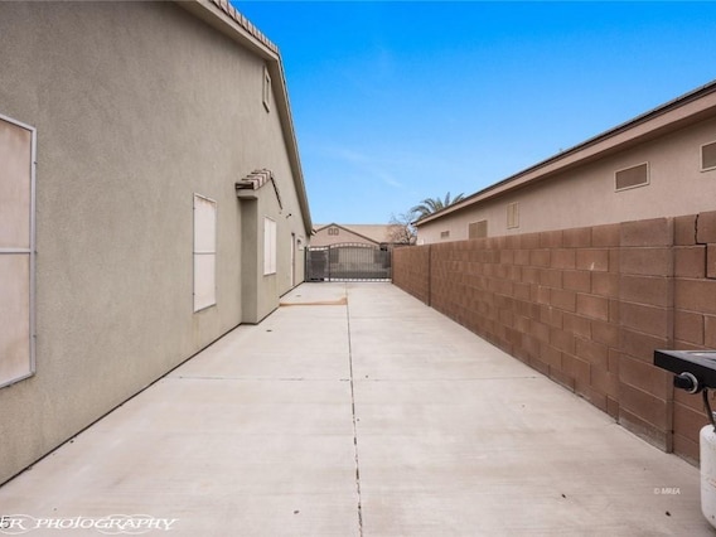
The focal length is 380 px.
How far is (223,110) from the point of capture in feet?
23.4

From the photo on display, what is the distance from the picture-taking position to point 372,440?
3212 millimetres

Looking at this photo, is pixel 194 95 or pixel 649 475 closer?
pixel 649 475

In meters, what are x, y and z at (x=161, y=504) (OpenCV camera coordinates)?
(-1.23, 1.48, 2.29)

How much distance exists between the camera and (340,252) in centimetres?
3003

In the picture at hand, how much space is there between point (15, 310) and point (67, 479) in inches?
48.7

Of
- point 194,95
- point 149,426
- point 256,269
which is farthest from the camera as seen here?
point 256,269

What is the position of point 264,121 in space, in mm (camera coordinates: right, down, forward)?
(-2712, -4205, 10629)

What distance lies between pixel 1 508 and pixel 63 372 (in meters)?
1.02

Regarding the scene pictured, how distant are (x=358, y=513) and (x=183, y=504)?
1.09m

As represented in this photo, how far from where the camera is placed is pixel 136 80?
13.5 feet

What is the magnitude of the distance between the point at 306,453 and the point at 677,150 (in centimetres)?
695

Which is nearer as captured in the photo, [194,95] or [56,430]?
[56,430]

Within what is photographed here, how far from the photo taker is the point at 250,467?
2741 millimetres

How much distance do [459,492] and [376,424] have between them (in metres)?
1.13

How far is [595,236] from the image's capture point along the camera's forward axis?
13.5 ft

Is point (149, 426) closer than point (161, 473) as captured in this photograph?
No

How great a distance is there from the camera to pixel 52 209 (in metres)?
2.85

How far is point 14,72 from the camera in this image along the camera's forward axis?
98.1 inches

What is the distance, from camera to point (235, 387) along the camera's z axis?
4429 millimetres

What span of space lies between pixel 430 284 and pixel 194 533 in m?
10.4

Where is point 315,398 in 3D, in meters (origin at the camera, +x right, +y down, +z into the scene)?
(-0.47, 1.44, 4.12)

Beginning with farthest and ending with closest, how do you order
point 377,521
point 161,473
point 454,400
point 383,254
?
point 383,254 → point 454,400 → point 161,473 → point 377,521
